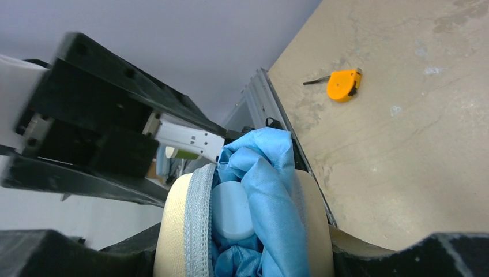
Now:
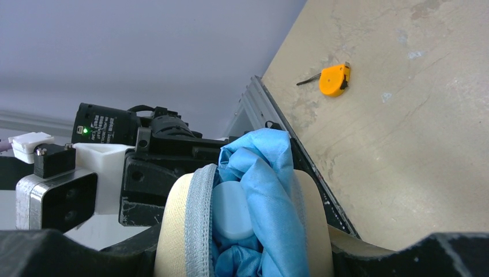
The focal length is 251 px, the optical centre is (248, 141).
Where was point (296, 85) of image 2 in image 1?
[303, 84]
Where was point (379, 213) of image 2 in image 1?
[371, 228]
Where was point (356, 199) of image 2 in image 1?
[349, 210]
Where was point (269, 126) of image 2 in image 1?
[270, 123]
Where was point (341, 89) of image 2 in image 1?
[349, 95]
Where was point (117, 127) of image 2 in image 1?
moved
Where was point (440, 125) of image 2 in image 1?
[447, 148]
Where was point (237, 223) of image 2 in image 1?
moved
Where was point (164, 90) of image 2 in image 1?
[165, 72]
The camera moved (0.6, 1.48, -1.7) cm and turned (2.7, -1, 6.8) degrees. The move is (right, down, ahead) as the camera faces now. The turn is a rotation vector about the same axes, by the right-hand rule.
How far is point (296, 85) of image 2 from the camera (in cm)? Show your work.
Same point in image 1: (303, 84)
Lens distortion: small
Without the rotation = (303, 84) rotated by (-2.7, 1, -6.8) degrees = (301, 90)
Parallax in x = 301 - 296 = 5 px, too small to triangulate
Depth ≈ 58.3 cm
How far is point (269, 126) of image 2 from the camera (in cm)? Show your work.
Same point in image 1: (270, 123)
Lens distortion: small
Without the rotation = (270, 123) rotated by (-2.7, 1, -6.8) degrees = (273, 132)
Parallax in y = 132 - 126 = 6 px, too small to triangulate
Depth ≈ 63.7 cm
